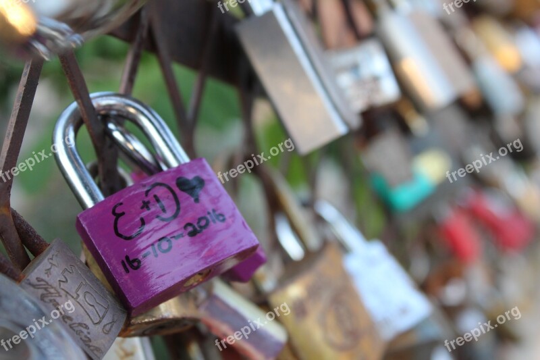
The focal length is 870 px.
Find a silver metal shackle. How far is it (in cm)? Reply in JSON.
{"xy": [111, 110], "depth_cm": 24.1}
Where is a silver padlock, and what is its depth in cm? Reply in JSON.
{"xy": [378, 277], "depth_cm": 35.4}
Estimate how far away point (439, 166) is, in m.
0.48
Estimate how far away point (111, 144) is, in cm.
24.7
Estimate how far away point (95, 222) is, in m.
0.21
